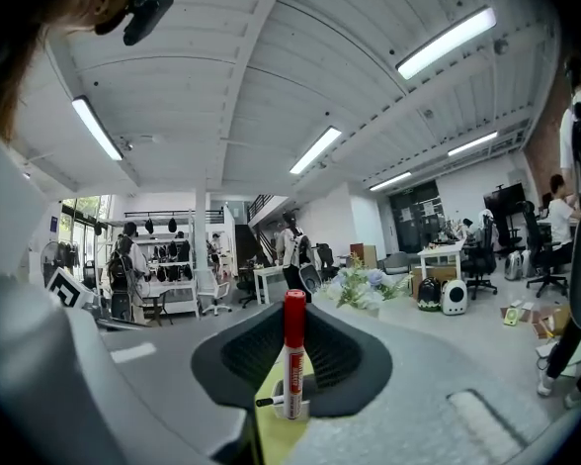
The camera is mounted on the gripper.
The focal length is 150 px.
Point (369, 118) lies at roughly 6.0 feet from the camera.
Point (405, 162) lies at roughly 10.0 feet from the camera.
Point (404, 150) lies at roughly 8.6 feet from the camera.
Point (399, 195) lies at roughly 14.1 feet from the camera.
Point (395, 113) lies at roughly 5.0 feet from the camera.
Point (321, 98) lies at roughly 5.0 feet from the camera.
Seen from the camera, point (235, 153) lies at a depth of 8.2 feet.
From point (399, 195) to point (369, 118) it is 11.6 feet.
